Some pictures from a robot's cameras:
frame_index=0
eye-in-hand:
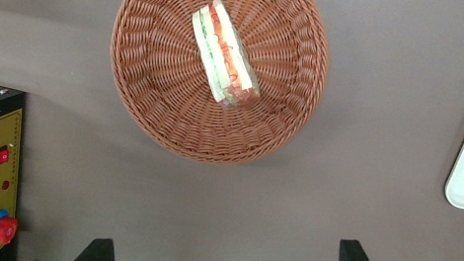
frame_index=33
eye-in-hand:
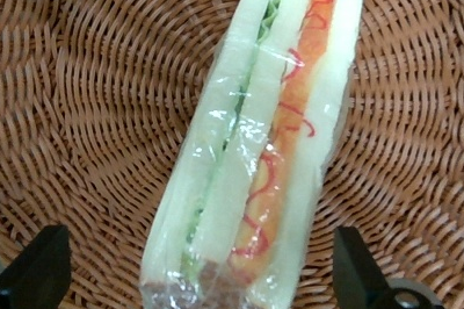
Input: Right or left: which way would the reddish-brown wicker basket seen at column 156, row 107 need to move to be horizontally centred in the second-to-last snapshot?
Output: right
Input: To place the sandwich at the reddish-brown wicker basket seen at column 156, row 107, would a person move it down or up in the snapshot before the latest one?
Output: down
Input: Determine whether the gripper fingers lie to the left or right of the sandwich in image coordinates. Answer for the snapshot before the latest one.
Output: right
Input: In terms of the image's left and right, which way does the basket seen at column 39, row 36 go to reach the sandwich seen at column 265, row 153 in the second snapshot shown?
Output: right
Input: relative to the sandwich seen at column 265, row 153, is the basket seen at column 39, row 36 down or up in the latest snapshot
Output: up
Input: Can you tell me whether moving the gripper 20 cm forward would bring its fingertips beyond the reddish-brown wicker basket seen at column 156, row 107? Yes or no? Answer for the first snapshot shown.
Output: no
